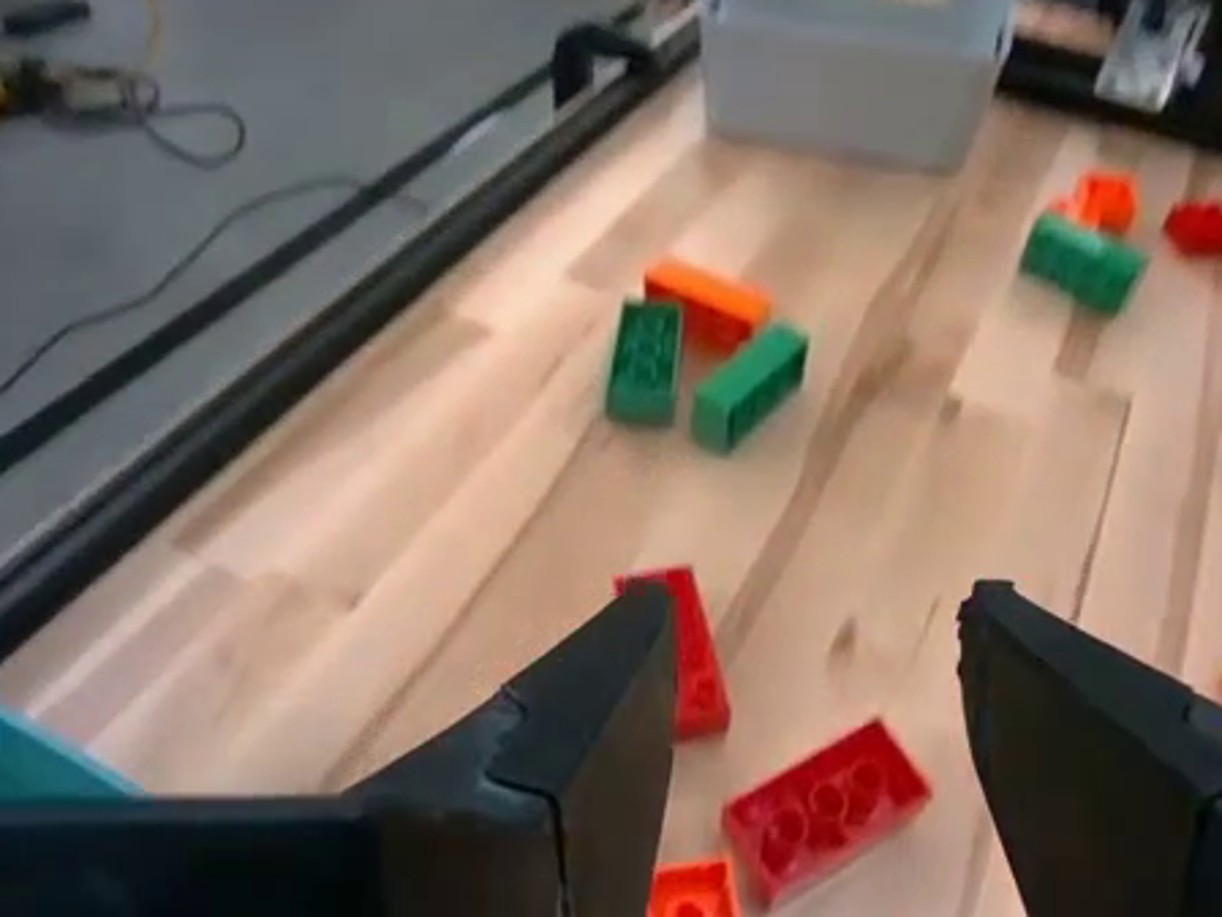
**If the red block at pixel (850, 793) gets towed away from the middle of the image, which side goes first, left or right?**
Right

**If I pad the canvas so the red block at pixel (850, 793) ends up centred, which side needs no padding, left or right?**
Left

